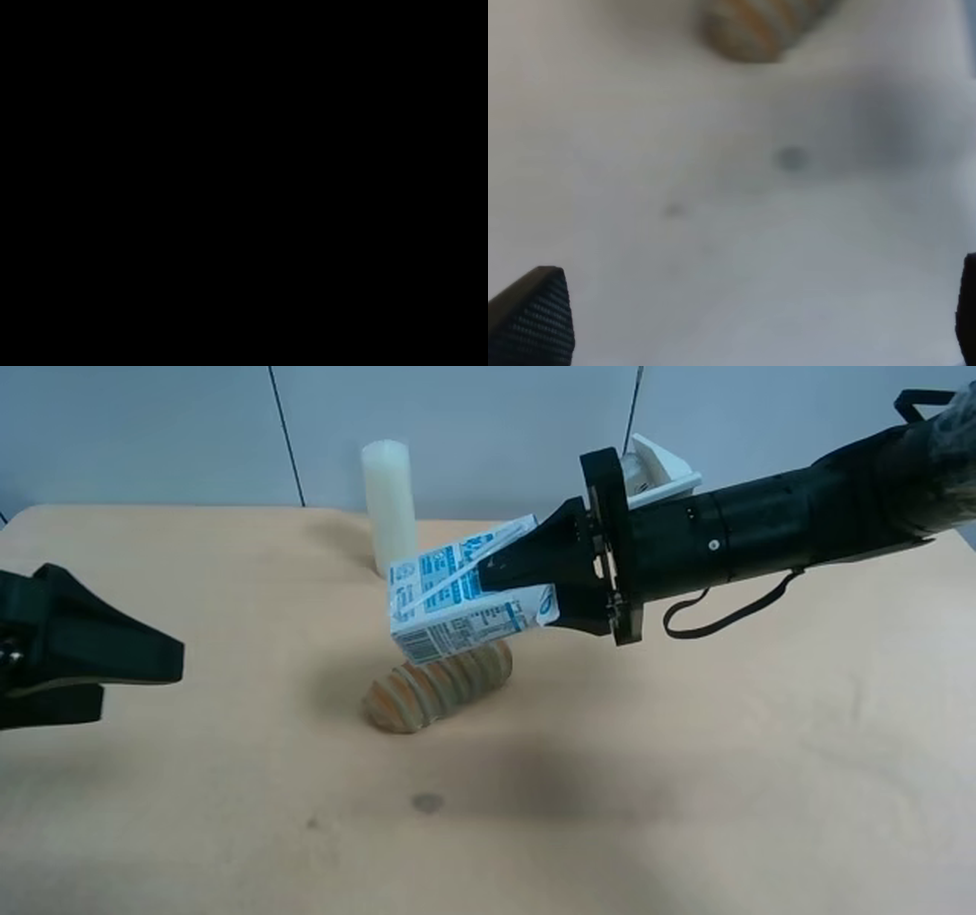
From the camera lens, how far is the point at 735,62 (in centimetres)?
34.3

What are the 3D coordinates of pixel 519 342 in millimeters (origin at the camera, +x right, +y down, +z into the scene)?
(-38, 29, 99)

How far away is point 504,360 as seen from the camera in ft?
0.311

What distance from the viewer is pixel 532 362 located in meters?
0.105

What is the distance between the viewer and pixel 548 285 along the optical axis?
11.0 centimetres

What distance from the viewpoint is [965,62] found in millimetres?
319

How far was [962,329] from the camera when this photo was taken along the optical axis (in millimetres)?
116

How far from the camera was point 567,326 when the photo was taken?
12.1 centimetres

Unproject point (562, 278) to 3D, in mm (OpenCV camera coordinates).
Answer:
(-36, 20, 118)

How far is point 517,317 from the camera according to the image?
98 millimetres

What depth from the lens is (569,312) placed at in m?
0.125
